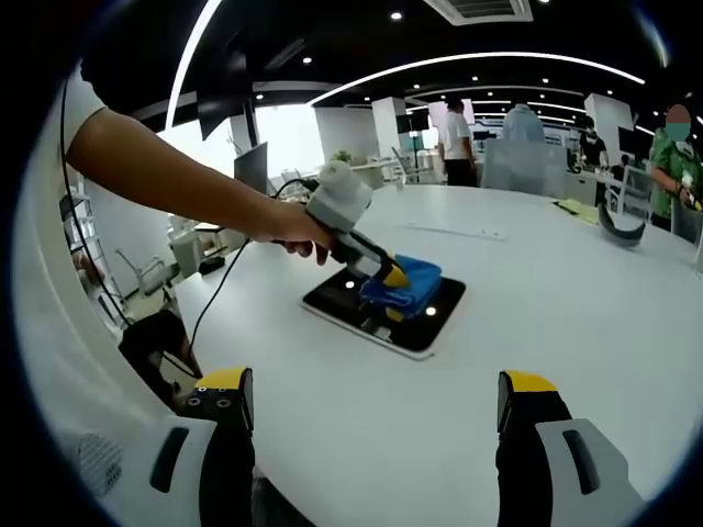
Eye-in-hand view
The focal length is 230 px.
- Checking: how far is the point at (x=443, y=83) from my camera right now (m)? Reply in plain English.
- From where the picture was taken, the point at (x=443, y=83) is about 4.03 m away.
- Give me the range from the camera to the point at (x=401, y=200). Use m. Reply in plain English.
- Looking through the camera, the point at (x=401, y=200) is about 0.91 m away.
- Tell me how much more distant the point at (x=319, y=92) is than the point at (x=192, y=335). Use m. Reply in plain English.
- The depth of the point at (x=319, y=92) exceeds that of the point at (x=192, y=335) by 3.86 m.
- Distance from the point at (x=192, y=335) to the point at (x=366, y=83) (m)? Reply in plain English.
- distance from the point at (x=366, y=83) to the point at (x=192, y=335) is roughly 5.96 m
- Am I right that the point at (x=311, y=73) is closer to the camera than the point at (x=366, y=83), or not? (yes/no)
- Yes.
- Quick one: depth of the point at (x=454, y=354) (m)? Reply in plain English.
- Judging by eye, the point at (x=454, y=354) is 0.23 m from the camera.
